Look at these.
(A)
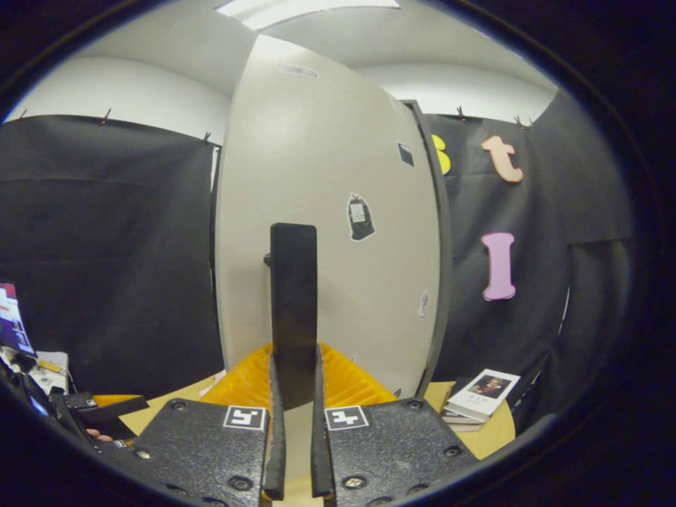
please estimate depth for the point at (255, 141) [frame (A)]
5.1 in

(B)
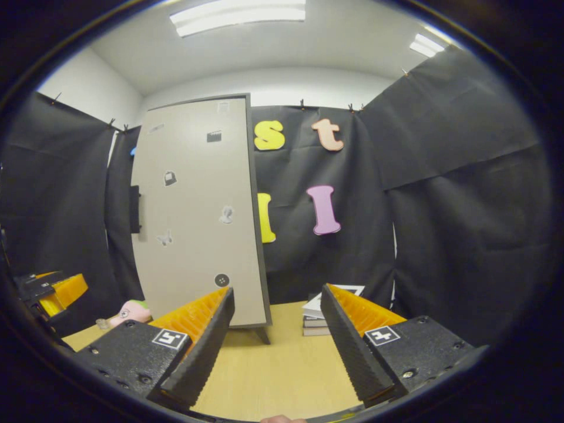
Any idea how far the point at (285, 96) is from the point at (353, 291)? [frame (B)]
62.2 in

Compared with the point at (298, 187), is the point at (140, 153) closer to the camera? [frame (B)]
Yes

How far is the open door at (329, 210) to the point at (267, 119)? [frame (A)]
3.8 in

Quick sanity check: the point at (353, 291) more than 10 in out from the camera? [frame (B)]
Yes

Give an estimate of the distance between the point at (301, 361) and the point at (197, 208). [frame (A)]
26.4 in

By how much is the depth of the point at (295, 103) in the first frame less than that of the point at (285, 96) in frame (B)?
43.3 in

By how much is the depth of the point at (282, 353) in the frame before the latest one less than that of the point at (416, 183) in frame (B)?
28.0 in

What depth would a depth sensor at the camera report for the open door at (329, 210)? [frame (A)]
6.6 in

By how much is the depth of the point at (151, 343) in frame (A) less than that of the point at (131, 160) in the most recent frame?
21.6 in

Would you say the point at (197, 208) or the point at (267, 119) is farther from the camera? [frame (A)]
The point at (197, 208)

